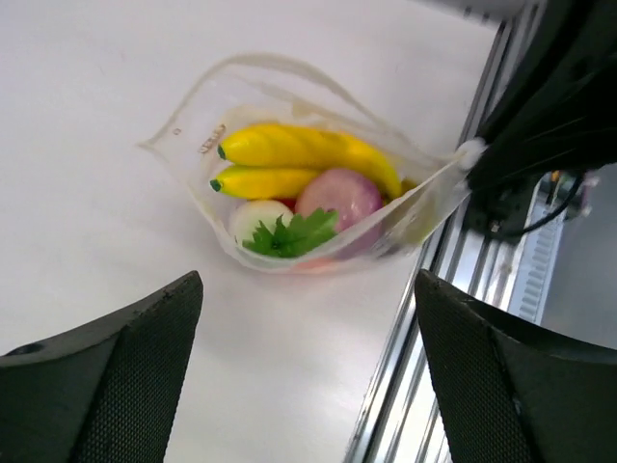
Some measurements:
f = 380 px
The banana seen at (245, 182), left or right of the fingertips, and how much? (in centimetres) From here, 5.4 centimetres to the left.
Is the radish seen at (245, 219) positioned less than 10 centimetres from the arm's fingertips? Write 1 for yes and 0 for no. 0
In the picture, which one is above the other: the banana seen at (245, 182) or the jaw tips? The banana seen at (245, 182) appears above the jaw tips in the picture.
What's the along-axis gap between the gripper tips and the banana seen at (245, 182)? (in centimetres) About 15.6 centimetres.
